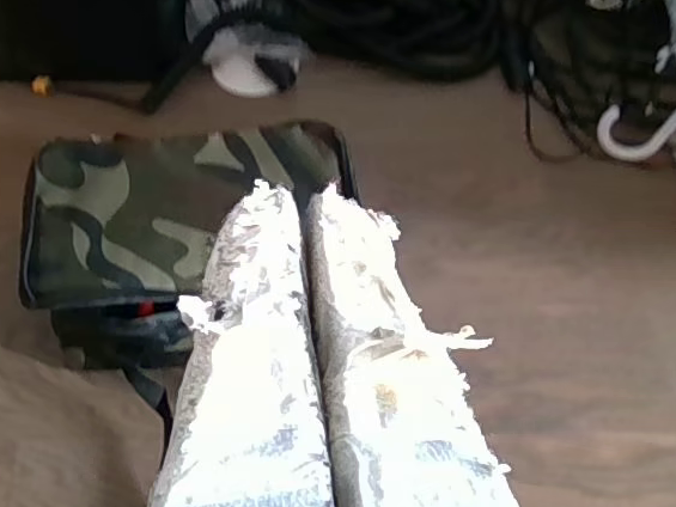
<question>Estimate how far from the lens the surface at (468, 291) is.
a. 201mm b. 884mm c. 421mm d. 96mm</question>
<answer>b. 884mm</answer>
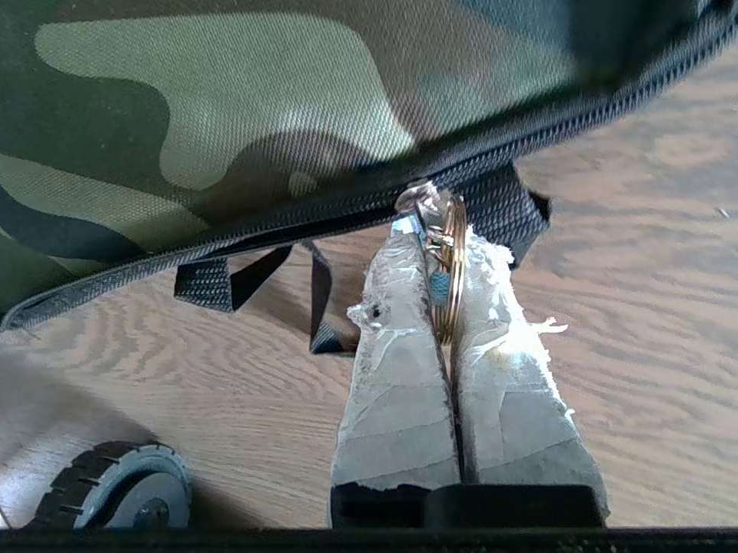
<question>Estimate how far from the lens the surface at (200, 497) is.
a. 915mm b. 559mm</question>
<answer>b. 559mm</answer>
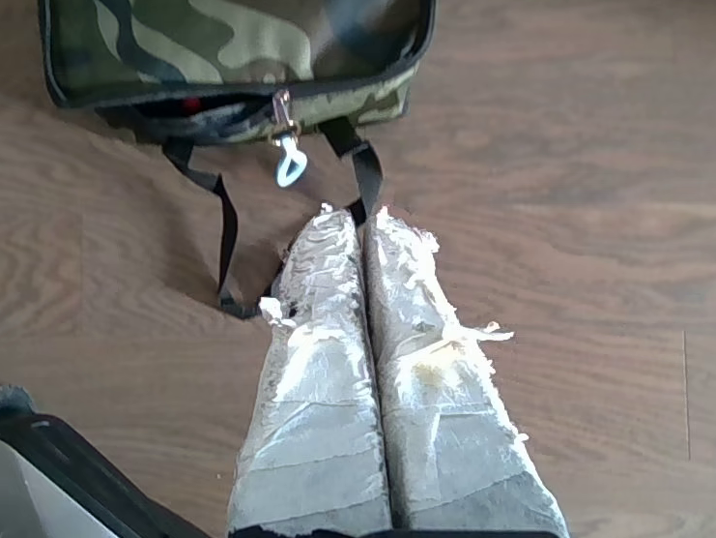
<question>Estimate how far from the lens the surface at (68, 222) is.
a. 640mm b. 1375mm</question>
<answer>a. 640mm</answer>
